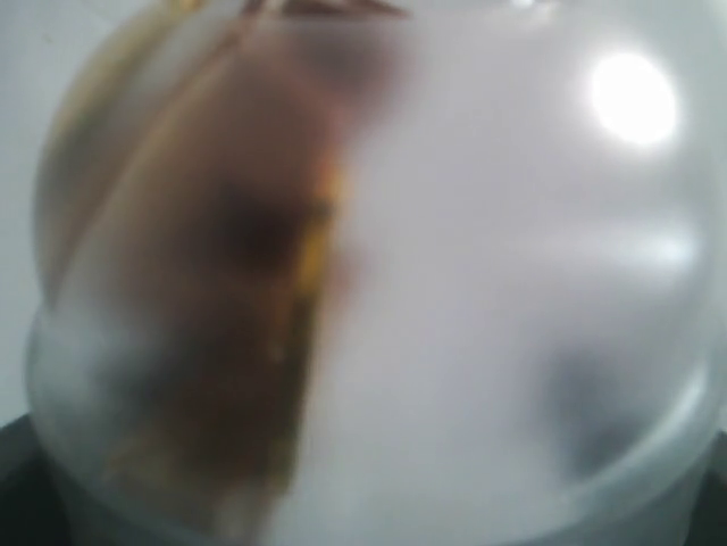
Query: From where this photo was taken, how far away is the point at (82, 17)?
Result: 14.6 in
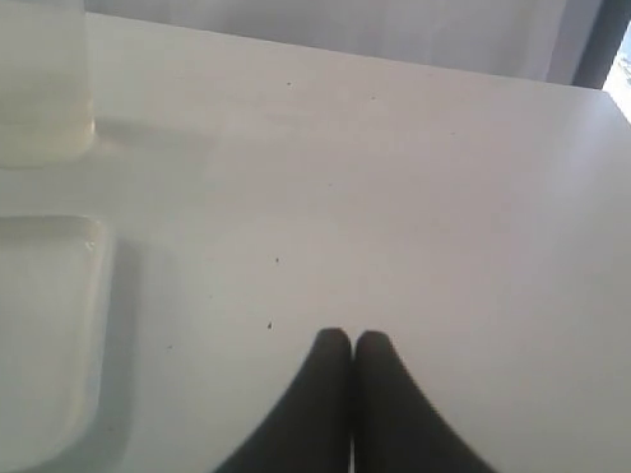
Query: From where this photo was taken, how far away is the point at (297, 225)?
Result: 17.1 in
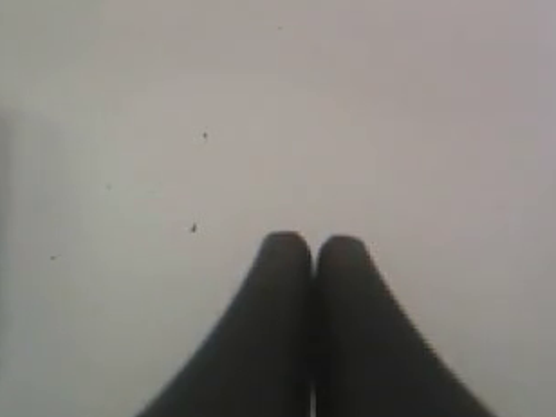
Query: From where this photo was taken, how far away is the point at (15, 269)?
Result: 13.1 in
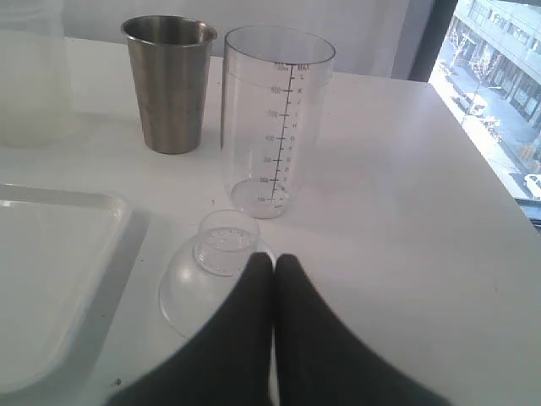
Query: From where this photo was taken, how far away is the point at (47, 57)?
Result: 16.5 in
